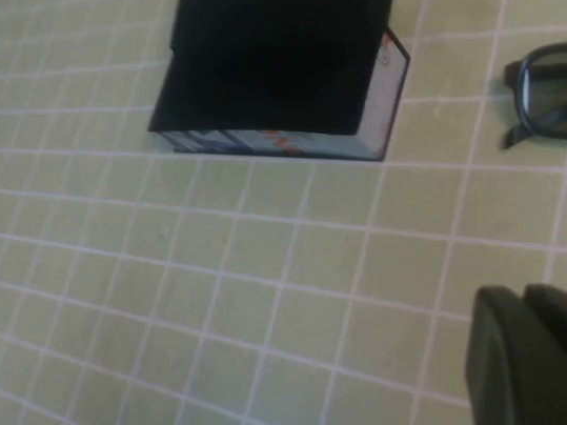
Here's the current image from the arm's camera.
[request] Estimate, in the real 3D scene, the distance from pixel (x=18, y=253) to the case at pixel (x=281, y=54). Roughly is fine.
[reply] around 0.30 meters
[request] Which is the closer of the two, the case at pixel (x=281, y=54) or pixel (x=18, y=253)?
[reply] the case at pixel (x=281, y=54)
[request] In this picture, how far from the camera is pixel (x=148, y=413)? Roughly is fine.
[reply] around 0.41 meters
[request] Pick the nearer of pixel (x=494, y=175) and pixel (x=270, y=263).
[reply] pixel (x=494, y=175)
